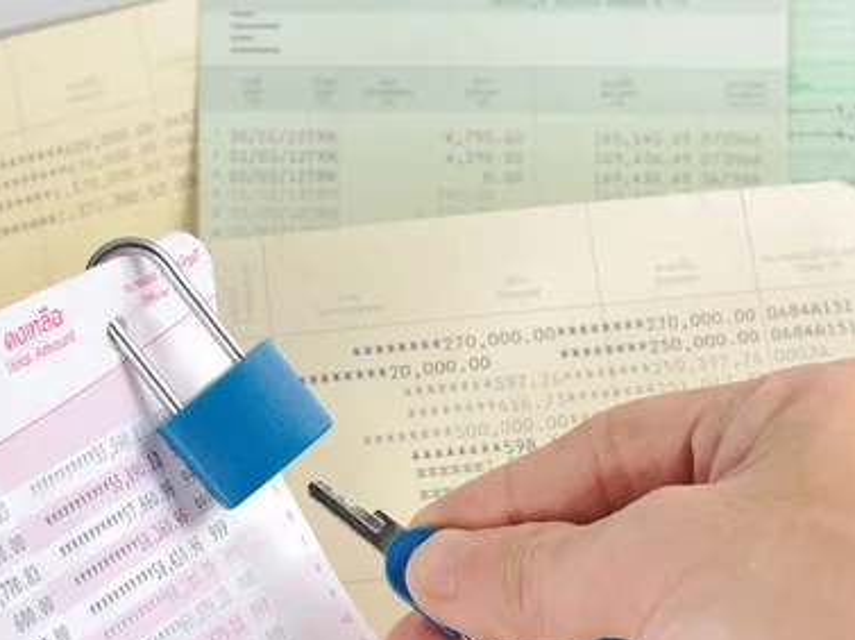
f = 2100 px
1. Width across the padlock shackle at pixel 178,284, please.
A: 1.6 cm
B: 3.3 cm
A
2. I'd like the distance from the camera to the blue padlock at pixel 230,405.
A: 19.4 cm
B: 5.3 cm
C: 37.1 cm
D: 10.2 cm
C
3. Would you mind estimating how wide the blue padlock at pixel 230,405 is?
2.5 cm
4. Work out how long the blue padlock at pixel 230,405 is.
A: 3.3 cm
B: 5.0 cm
B
